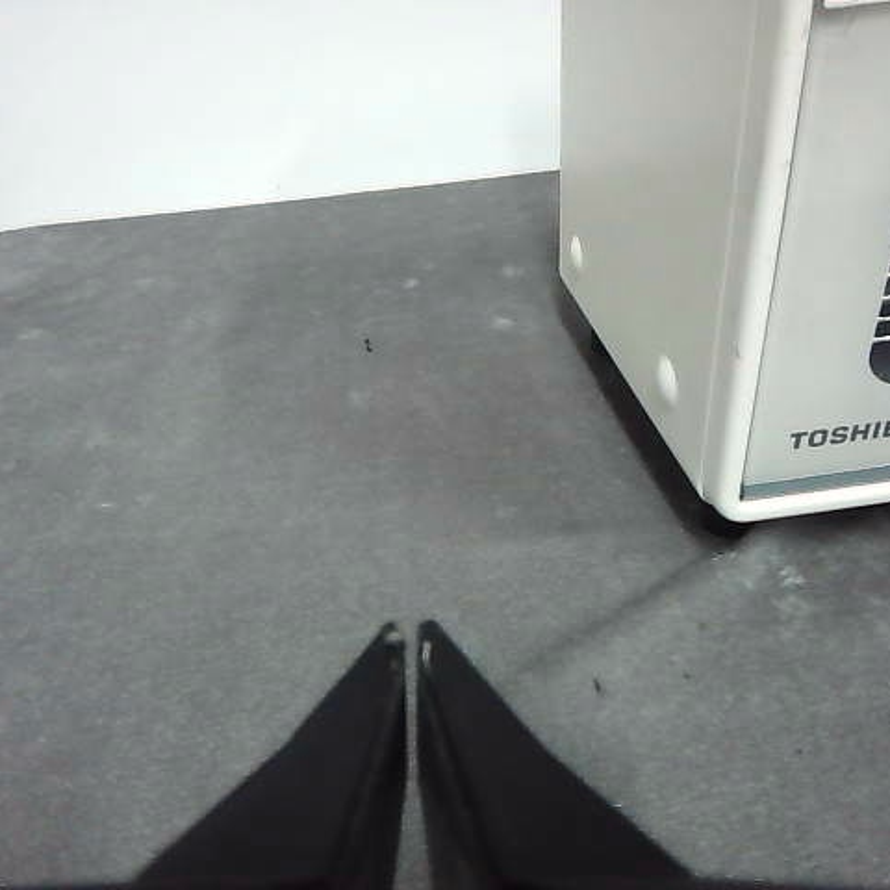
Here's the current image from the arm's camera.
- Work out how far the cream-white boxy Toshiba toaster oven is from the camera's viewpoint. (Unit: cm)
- 20.9 centimetres.
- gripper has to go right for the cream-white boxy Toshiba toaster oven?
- Yep.
